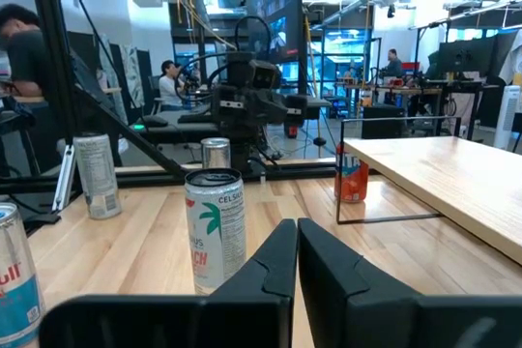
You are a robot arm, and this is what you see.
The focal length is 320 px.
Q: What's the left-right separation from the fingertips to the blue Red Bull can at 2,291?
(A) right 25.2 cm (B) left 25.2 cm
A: (B)
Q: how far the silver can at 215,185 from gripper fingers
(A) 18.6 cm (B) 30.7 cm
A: (A)
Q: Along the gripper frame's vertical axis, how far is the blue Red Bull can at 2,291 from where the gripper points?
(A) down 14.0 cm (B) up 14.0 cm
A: (A)
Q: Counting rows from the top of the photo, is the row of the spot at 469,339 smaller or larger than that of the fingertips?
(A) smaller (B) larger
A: (B)
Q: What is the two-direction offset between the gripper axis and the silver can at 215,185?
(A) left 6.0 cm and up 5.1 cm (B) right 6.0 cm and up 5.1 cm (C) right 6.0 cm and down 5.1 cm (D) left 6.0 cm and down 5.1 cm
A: (D)
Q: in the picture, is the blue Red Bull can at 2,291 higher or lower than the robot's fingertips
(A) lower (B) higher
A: (A)
